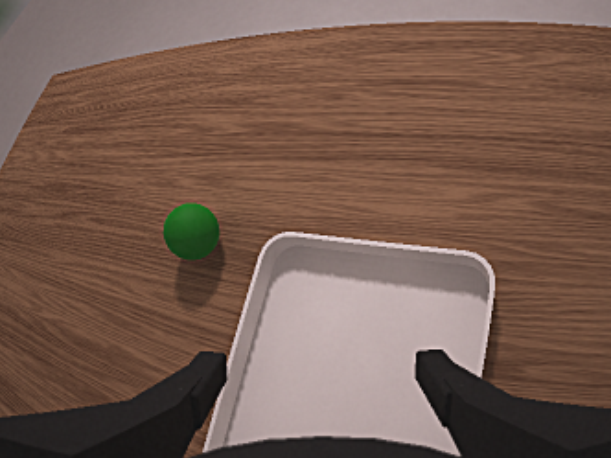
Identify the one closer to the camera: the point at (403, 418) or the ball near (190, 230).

point at (403, 418)

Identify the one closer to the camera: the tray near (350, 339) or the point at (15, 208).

tray near (350, 339)

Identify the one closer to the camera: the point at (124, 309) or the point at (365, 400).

point at (365, 400)

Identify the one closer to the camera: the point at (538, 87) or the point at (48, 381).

point at (538, 87)

